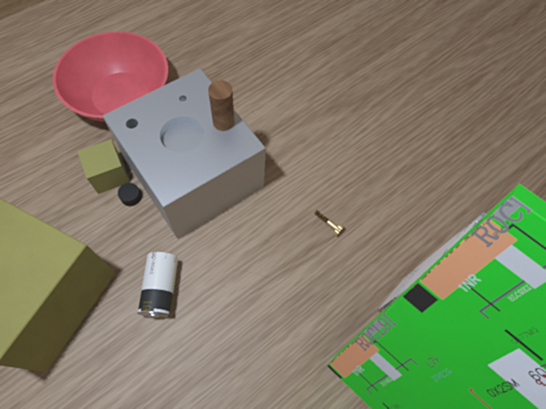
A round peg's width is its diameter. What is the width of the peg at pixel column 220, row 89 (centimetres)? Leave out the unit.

1.9

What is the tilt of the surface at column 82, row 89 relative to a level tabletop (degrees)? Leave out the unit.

44

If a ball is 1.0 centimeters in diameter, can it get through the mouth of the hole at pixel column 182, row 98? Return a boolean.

false

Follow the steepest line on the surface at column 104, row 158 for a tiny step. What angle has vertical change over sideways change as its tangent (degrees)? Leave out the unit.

0

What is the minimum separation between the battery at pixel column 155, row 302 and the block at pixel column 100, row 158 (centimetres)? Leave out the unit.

8.4

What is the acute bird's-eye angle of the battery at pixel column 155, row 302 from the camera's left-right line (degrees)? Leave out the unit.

88

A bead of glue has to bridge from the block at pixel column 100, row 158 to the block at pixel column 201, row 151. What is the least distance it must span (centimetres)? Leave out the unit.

0.3

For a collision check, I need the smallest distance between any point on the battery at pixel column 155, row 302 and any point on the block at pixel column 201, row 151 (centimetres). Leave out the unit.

2.1

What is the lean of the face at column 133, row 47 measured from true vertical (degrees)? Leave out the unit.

29

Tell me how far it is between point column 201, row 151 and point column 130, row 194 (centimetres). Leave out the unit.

9.4

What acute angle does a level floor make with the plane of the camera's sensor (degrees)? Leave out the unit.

25

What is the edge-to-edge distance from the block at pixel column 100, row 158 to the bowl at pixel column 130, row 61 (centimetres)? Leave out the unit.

2.2

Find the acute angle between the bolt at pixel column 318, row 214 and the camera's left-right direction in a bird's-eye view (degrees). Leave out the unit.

41

